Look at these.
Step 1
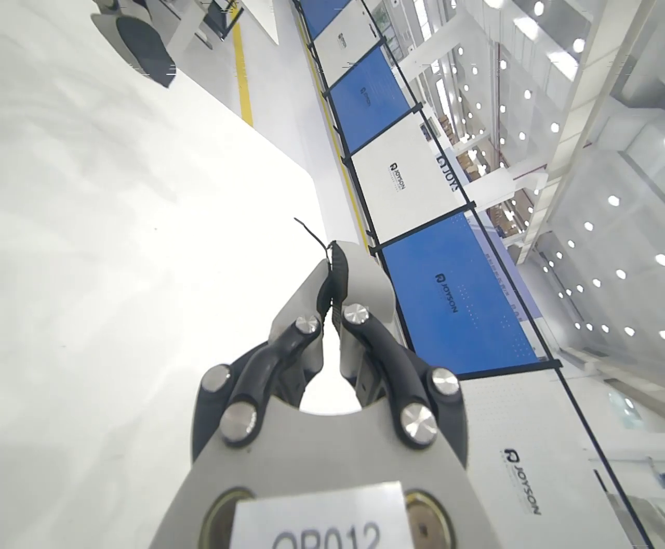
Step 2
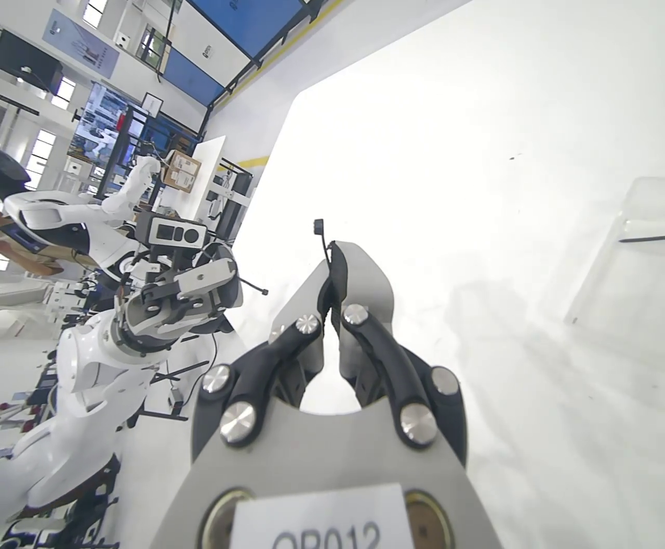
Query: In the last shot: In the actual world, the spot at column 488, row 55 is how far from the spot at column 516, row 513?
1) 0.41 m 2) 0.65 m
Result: 1
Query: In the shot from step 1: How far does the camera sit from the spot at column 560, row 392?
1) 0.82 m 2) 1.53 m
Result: 2
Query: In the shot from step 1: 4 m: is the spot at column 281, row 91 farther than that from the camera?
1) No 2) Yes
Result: 1
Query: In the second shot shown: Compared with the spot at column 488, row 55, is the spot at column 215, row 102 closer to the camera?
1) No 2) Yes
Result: 1
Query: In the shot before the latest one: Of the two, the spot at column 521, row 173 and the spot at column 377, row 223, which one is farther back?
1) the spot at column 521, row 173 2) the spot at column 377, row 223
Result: 1
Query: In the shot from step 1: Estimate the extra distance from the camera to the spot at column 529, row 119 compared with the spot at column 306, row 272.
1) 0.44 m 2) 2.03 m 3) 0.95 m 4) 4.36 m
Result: 4
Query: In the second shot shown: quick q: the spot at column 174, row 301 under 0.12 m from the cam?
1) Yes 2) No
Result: 2
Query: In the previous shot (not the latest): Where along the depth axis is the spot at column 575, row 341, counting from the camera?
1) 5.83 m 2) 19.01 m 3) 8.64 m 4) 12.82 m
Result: 1
